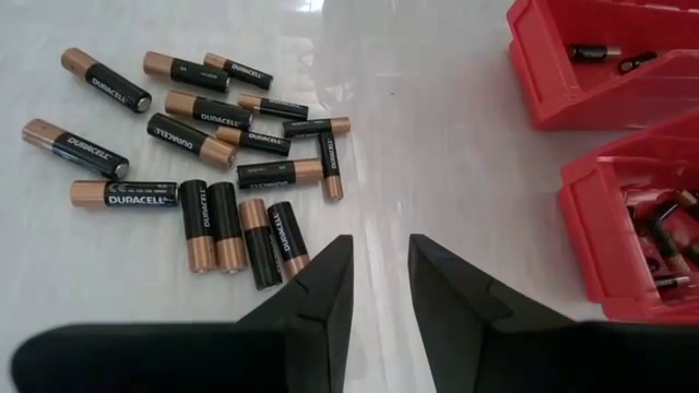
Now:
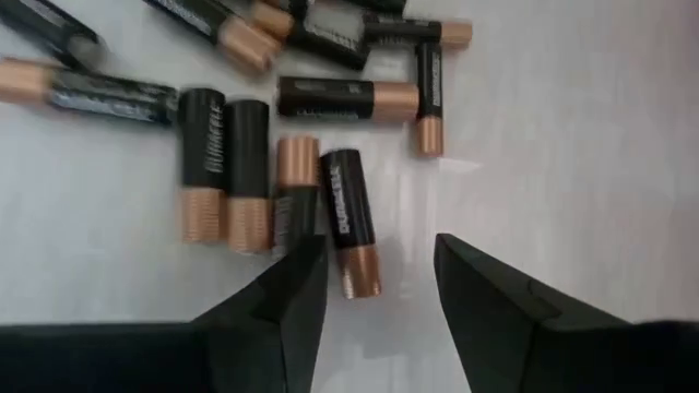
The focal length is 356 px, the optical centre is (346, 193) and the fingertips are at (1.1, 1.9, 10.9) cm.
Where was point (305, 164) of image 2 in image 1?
[258, 214]
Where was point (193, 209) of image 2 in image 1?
[197, 249]
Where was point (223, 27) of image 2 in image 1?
[203, 145]
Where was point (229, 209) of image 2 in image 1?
[219, 246]
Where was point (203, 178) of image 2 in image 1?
[199, 231]
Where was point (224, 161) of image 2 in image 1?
[209, 219]
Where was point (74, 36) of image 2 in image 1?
[116, 163]
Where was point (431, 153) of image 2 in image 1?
[336, 197]
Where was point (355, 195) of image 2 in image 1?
[291, 228]
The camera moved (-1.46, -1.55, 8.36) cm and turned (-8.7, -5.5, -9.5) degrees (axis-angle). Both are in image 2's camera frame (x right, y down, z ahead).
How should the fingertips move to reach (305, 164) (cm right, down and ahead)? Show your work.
In image 1: (258, 214)
Lens distortion: small
Without the rotation = (258, 214) rotated by (8.7, 5.5, 9.5) degrees = (295, 148)
Parallax in y = 148 − 164 = -16 px
Pixels from centre = 148 − 193 = -45 px
Depth = (focal length × move down − pixels from centre × move ahead) ÷ parallax = (356 × (-1.55) − (-45) × 8.36) ÷ (-16) = (-551.8 − (-376.2)) ÷ (-16) = -175.6 ÷ (-16) = 11.0 cm
Right of the camera = (x − centre x) × depth ÷ focal length = (305 − 346) × 11.0 ÷ 356 = -1.3 cm
Down from the camera = (y − centre y) × depth ÷ focal length = (164 − 193) × 11.0 ÷ 356 = -0.9 cm
Offset = (right, down, depth) − fingertips = (-1.3, -0.9, 11.0) − (1.1, 1.9, 10.9) = (-2.4, -2.8, 0.1) cm
Would closing now pinch that exact spot? no
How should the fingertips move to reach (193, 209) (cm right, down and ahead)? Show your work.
In image 1: (197, 249)
Lens distortion: small
Without the rotation = (197, 249) rotated by (8.7, 5.5, 9.5) degrees = (234, 172)
Parallax in x = 234 − 193 = 41 px
Pixels from centre = 234 − 346 = -112 px
Depth = (focal length × move right − pixels from centre × move ahead) ÷ parallax = (356 × (-1.46) − (-112) × 8.36) ÷ 41 = (-519.76 − (-936.32)) ÷ 41 = 416.56 ÷ 41 = 10.2 cm
Right of the camera = (x − centre x) × depth ÷ focal length = (193 − 346) × 10.2 ÷ 356 = -4.4 cm
Down from the camera = (y − centre y) × depth ÷ focal length = (209 − 193) × 10.2 ÷ 356 = 0.5 cm
Offset = (right, down, depth) − fingertips = (-4.4, 0.5, 10.2) − (1.1, 1.9, 10.9) = (-5.5, -1.4, -0.7) cm
Would closing now pinch that exact spot? no
